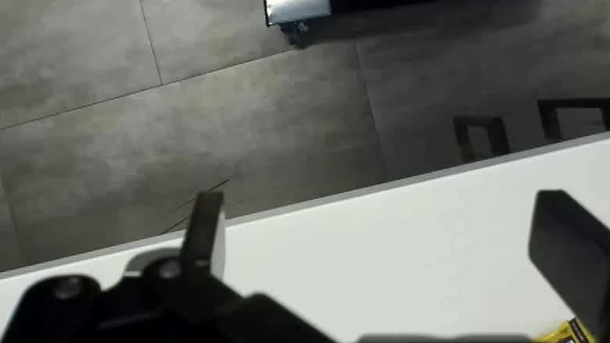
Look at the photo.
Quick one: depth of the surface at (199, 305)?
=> From the viewpoint of this photo, the surface at (199, 305) is 10.4 centimeters away.
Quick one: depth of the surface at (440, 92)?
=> From the viewpoint of this photo, the surface at (440, 92) is 130.5 centimeters away.
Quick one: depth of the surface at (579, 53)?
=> From the viewpoint of this photo, the surface at (579, 53) is 127.7 centimeters away.
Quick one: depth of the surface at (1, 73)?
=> From the viewpoint of this photo, the surface at (1, 73) is 139.8 centimeters away.
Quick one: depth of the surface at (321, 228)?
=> From the viewpoint of this photo, the surface at (321, 228) is 45.8 centimeters away.
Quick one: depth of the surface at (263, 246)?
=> From the viewpoint of this photo, the surface at (263, 246) is 46.2 centimeters away.
